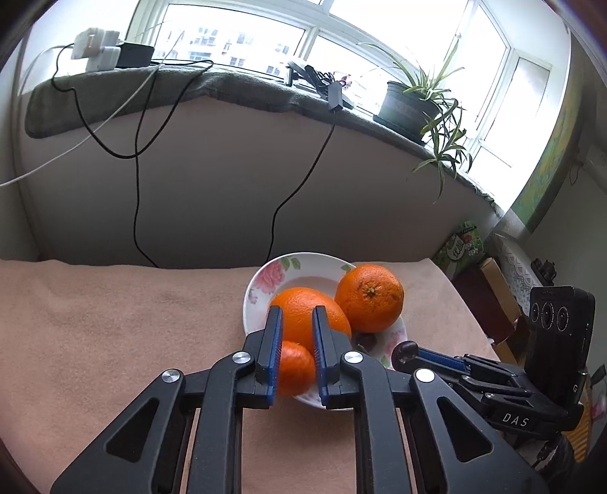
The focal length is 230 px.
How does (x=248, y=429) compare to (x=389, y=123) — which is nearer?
(x=248, y=429)

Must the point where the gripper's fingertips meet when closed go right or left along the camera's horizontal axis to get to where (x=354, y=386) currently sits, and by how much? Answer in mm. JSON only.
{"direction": "right", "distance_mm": 20}

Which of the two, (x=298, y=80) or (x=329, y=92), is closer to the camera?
(x=329, y=92)

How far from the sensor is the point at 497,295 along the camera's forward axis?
1.921 feet

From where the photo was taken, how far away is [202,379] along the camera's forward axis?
2.75 inches

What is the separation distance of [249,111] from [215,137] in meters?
0.058

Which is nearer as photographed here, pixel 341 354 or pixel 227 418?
pixel 227 418

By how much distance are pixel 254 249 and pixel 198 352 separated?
276 mm

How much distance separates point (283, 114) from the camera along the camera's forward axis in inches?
11.21

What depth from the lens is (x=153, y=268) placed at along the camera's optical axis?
217 millimetres

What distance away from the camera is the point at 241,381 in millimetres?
72

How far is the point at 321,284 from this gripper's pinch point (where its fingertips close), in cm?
14.2

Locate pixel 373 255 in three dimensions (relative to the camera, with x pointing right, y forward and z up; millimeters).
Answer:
(203, 613, -9)

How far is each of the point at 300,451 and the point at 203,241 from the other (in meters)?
0.342

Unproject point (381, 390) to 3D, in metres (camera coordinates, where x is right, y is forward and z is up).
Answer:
(0.026, 0.062, -0.044)

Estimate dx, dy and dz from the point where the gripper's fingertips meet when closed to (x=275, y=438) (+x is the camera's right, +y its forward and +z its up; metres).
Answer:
(-0.018, 0.012, -0.114)

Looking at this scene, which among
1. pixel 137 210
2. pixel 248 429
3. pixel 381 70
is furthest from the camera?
pixel 381 70

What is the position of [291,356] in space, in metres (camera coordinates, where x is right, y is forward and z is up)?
(-0.004, 0.130, -0.062)

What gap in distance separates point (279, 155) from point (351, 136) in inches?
4.93

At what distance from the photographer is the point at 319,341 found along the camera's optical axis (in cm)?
9.5

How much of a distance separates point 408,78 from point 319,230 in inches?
16.14

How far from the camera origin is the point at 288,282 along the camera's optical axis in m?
0.250

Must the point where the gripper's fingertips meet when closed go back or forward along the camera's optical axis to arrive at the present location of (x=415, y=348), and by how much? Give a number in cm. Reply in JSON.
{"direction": "forward", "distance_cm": 2.2}

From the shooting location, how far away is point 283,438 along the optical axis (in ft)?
0.473

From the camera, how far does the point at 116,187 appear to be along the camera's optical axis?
0.826ft

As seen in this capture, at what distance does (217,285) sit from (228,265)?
0.209 m

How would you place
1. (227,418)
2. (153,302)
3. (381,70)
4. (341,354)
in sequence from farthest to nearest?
(381,70) → (153,302) → (341,354) → (227,418)
